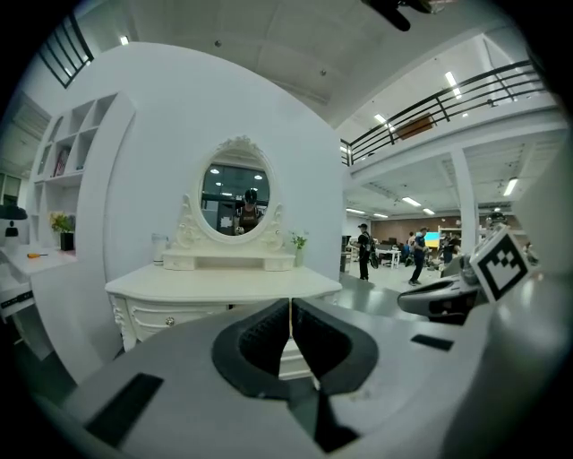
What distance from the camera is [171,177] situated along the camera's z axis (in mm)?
649

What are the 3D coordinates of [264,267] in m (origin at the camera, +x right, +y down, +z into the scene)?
(-0.125, 0.212, 0.747)

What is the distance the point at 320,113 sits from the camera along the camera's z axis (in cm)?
392.1

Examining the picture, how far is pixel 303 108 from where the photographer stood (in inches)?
39.96

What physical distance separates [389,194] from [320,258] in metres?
4.238

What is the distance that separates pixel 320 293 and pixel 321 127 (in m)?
1.391

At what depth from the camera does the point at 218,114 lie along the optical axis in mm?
732

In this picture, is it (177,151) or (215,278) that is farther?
(177,151)

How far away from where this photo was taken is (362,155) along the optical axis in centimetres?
304.6

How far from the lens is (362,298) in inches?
78.99

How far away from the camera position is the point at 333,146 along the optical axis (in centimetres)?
113.6

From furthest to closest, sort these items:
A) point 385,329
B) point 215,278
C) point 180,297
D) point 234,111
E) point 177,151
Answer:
point 234,111 → point 177,151 → point 215,278 → point 180,297 → point 385,329

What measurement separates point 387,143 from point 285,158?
9.982ft

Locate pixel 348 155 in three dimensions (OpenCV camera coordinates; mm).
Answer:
(1699, -2049, 3210)

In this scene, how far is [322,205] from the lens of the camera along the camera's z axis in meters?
1.057

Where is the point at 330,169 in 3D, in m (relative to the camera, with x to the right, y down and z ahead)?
(0.393, -0.539, 1.105)

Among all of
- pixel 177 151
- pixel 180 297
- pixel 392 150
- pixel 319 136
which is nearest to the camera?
pixel 180 297

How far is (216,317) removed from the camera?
71 millimetres

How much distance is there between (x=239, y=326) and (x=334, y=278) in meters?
1.190

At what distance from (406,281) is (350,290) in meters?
2.116

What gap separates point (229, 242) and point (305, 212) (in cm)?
56.8

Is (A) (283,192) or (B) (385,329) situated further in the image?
(A) (283,192)

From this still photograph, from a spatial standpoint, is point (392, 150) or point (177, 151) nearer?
point (177, 151)
